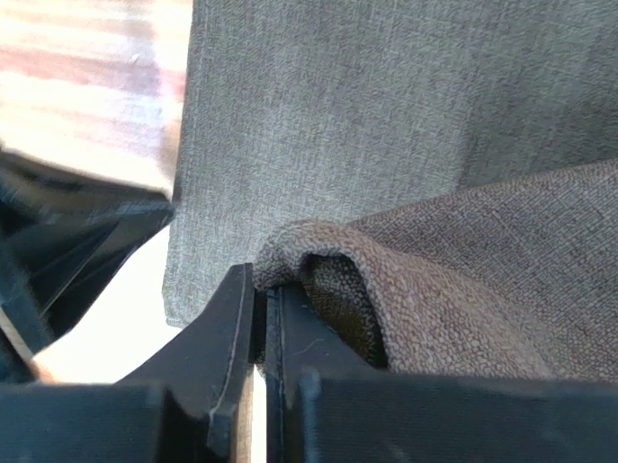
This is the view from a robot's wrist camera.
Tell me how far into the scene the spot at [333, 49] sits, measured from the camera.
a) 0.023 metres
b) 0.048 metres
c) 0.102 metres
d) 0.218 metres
d
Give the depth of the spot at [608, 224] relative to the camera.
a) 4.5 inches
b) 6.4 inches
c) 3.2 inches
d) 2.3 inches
b
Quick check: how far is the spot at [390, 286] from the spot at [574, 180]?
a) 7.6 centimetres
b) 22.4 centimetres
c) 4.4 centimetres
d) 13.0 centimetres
a
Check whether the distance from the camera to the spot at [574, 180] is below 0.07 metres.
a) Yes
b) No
b
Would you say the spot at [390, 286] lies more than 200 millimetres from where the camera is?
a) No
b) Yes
a
